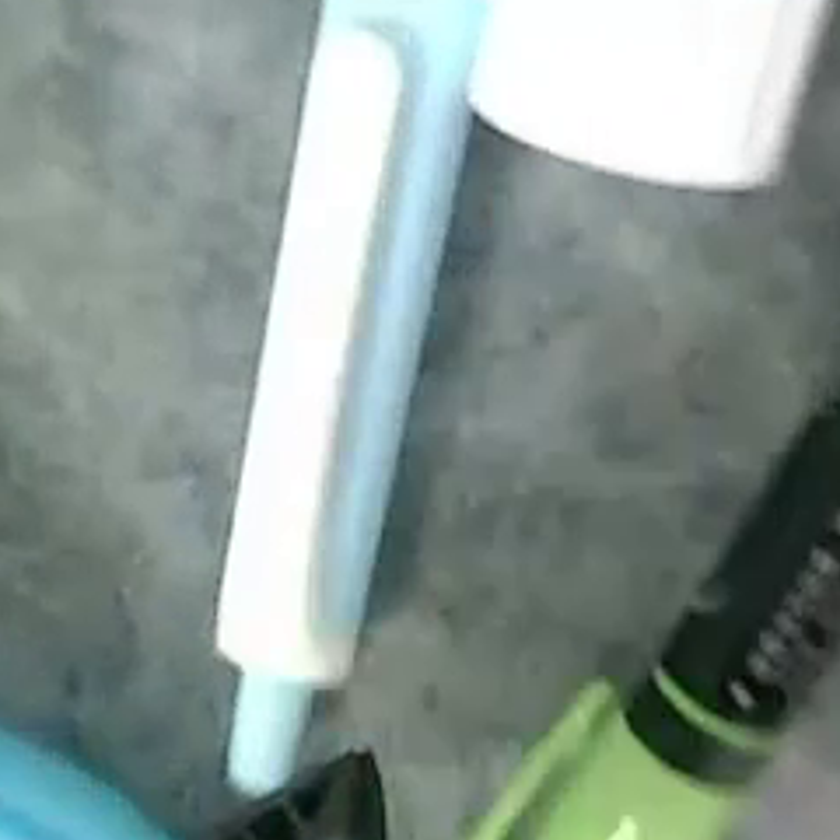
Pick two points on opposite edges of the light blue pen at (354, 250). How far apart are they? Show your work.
Physical size ≈ 1.1 cm
Edges: (281, 237), (439, 267)
Size in the image = √((439 - 281)² + (267 - 237)²) = 161 px
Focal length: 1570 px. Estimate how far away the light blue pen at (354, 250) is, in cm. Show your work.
Depth = focal length × physical size / size in the image = 1570 × 1.1 / 161 = 10.7 cm
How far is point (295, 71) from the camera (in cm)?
10.7
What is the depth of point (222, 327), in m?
0.115
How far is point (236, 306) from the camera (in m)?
0.114
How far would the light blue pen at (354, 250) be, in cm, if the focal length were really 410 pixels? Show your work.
Depth = focal length × physical size / size in the image = 410 × 1.1 / 161 = 2.8 cm
